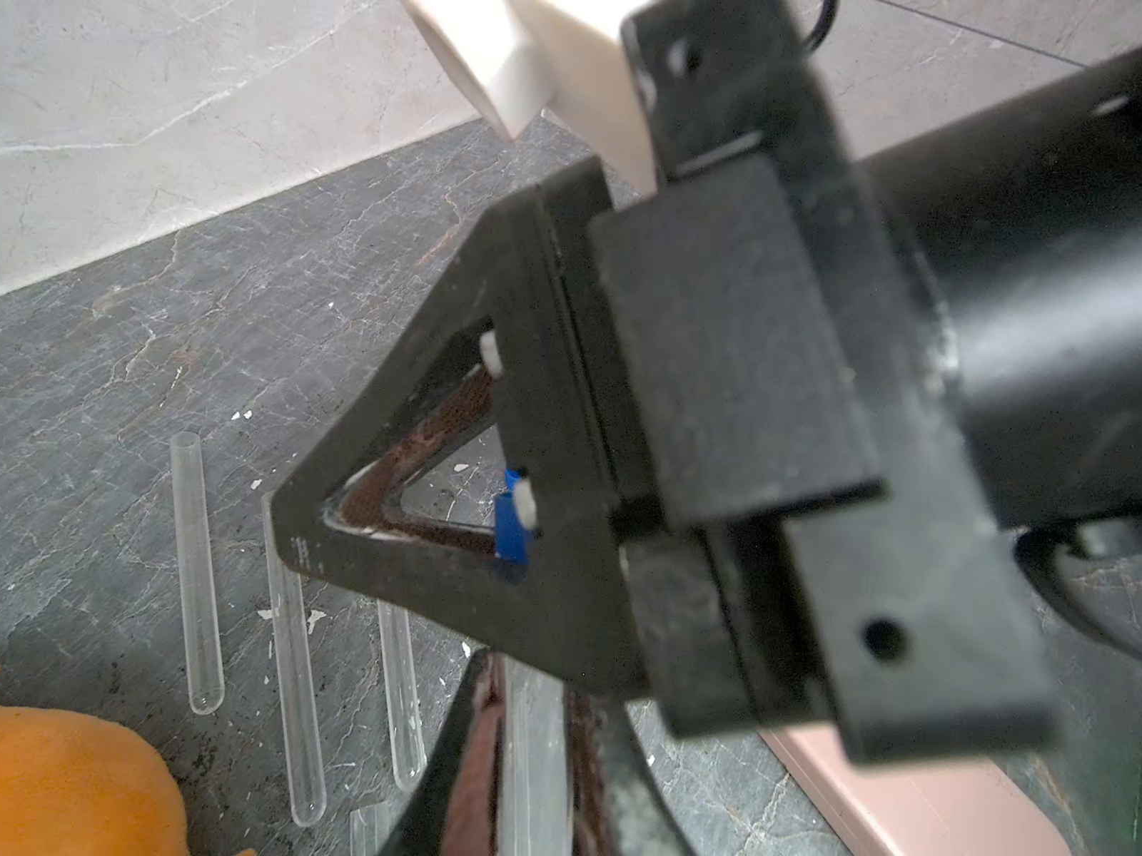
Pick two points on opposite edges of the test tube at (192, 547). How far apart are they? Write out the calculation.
Real span ≈ 15.9 cm
Edges: (181, 432), (208, 714)
Span in the image = √((208 - 181)² + (714 - 432)²) = 283 px
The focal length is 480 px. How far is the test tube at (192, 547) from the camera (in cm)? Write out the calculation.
Distance = focal length · real span / span in the image = 480 · 15.9 / 283 = 27.0 cm
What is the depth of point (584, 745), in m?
0.067
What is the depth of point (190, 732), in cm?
21.9
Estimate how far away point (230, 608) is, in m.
0.250
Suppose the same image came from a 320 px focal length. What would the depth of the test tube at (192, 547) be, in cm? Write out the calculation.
Distance = focal length · real span / span in the image = 320 · 15.9 / 283 = 18.0 cm
